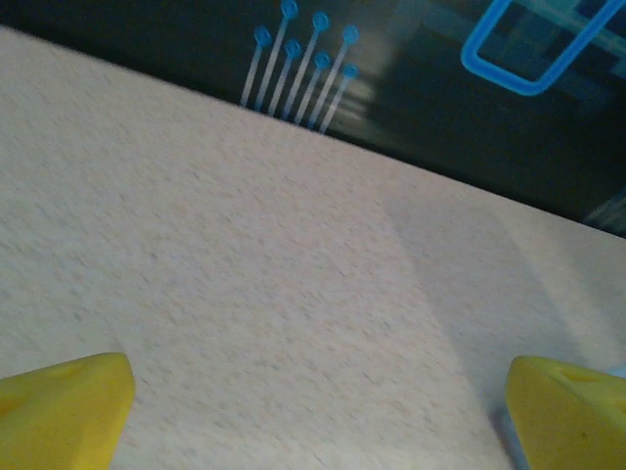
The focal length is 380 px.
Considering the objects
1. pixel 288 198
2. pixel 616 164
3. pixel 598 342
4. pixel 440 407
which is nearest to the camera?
pixel 440 407

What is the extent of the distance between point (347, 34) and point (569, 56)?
0.889ft

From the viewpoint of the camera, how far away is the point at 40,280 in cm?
26.1

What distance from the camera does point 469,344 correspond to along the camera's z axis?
375mm

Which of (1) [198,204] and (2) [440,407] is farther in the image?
(1) [198,204]

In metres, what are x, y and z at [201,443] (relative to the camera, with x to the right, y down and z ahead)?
(-0.070, 0.131, 0.237)

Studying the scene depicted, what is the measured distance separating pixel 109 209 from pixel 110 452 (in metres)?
0.273

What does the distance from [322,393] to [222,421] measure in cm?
7.7

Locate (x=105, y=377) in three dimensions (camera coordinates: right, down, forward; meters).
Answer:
(-0.046, 0.031, 0.083)

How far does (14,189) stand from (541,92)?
58.4 centimetres

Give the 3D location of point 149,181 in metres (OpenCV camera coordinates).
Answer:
(-0.152, -0.049, 0.351)

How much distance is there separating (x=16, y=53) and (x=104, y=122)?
12.6cm

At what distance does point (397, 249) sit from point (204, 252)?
0.693 feet

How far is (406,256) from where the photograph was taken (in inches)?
16.62

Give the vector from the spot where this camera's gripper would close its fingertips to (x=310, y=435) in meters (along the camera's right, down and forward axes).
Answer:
(-0.003, 0.106, 0.172)

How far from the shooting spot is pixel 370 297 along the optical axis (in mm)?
365

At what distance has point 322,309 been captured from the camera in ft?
1.100

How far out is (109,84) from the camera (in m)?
0.414

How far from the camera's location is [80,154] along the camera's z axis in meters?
0.342

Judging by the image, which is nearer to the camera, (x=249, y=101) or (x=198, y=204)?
(x=198, y=204)

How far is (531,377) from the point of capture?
83mm

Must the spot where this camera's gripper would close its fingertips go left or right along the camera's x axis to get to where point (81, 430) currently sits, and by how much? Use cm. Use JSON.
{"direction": "left", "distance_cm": 4.7}

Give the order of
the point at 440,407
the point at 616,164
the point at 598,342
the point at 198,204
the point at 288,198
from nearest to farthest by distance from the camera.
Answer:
the point at 440,407 → the point at 198,204 → the point at 288,198 → the point at 598,342 → the point at 616,164

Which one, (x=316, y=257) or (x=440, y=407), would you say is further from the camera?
(x=316, y=257)

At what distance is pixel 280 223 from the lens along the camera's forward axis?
1.251 feet

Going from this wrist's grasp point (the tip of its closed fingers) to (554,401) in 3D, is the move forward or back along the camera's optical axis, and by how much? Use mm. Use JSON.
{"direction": "back", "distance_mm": 18}

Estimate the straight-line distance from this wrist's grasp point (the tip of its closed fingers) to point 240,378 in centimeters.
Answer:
19.8
